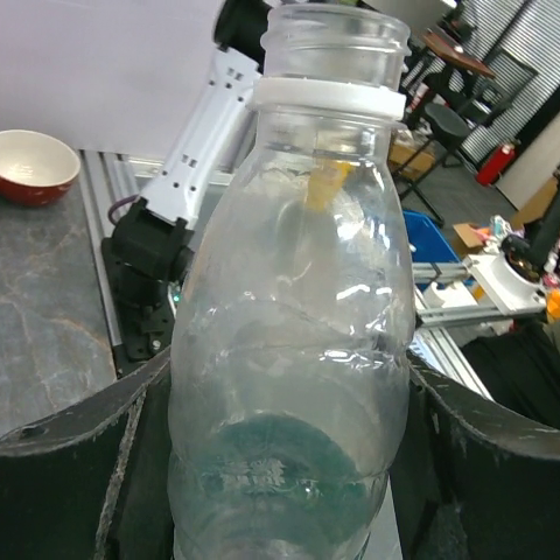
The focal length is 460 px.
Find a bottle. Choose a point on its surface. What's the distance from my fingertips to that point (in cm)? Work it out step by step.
Where the fingertips would meet: pixel (287, 338), depth ~ 14.9 cm
Bottle: pixel (292, 337), depth ~ 8.6 cm
Ahead = object depth - fingertip depth = 8.6 - 14.9 = -6.3 cm
Right of the fingertips ~ 0.2 cm
Down from the fingertips ~ -0.8 cm
Distance = sqrt(ahead**2 + right**2 + down**2) = sqrt((-6.3)**2 + 0.2**2 + (-0.8)**2) = 6.4 cm
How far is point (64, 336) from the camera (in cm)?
52.2
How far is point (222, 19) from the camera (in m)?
0.475
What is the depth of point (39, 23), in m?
0.586
